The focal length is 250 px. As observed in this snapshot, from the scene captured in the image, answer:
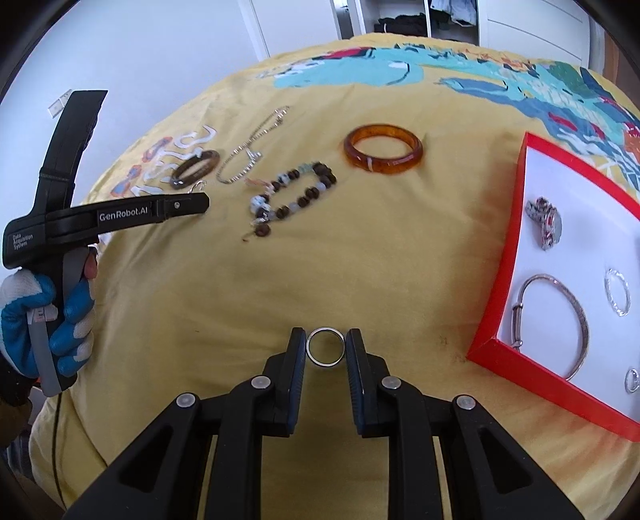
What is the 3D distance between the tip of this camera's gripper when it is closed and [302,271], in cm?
4.7

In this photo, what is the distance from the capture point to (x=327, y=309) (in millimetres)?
137

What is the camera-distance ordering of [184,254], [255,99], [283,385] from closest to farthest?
[283,385] < [184,254] < [255,99]

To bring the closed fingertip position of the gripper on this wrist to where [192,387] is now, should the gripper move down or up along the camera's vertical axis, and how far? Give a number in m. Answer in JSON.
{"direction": "down", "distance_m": 0.034}

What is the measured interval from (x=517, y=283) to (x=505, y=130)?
0.200m

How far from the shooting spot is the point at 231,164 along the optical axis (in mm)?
248

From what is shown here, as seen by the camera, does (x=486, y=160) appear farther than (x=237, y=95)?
No

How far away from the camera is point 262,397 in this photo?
0.068 metres

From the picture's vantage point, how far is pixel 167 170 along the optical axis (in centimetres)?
28.8

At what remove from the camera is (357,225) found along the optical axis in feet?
0.536

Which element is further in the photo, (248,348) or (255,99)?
(255,99)

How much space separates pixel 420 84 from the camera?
28.7cm

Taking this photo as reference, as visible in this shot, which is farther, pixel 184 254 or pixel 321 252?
pixel 184 254

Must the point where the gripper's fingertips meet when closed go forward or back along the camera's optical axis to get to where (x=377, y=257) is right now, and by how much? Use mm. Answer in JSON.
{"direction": "forward", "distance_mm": 19}

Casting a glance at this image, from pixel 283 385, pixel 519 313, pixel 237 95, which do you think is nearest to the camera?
pixel 283 385

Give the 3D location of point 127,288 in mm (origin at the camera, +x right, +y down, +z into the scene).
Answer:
(-186, 15, 176)

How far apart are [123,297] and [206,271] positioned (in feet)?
0.333

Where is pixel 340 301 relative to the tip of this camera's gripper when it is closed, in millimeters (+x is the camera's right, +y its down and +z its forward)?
(7, -20, 9)

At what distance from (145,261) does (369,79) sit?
0.431m

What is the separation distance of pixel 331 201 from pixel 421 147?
106mm

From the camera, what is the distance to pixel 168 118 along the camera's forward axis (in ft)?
1.862

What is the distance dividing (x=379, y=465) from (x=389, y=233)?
135 millimetres

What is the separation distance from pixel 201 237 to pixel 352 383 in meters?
0.173

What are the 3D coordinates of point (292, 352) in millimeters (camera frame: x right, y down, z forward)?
(-13, 31, 93)

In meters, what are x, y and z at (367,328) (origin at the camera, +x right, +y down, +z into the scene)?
(0.022, 0.029, 0.127)

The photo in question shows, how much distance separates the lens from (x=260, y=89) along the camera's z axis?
412mm

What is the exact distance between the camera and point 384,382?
7.4 centimetres
